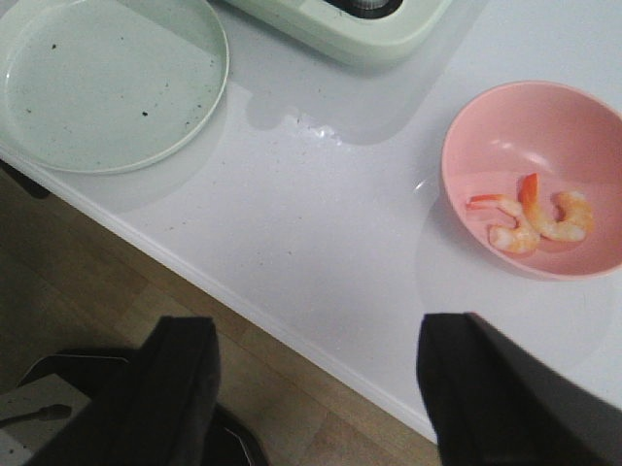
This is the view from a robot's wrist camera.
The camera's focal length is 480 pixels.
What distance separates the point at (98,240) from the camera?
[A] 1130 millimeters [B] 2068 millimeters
[A] 1130 millimeters
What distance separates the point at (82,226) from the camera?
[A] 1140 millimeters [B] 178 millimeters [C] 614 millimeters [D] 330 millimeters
[A] 1140 millimeters
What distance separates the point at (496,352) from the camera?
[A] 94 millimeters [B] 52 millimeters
[A] 94 millimeters
